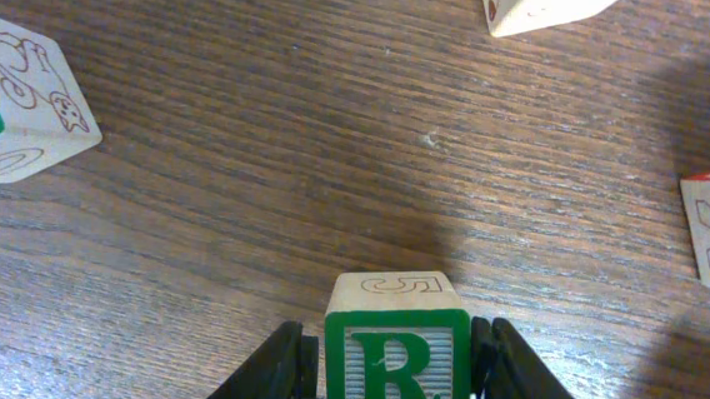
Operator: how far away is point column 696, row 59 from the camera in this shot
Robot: Roughly 107 millimetres
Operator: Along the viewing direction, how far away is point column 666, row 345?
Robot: Roughly 113 millimetres
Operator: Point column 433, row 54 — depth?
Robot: Roughly 110 millimetres
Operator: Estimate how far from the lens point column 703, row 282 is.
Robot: Roughly 109 millimetres
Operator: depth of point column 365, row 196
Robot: Roughly 113 millimetres
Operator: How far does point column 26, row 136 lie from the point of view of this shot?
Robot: Roughly 91 millimetres
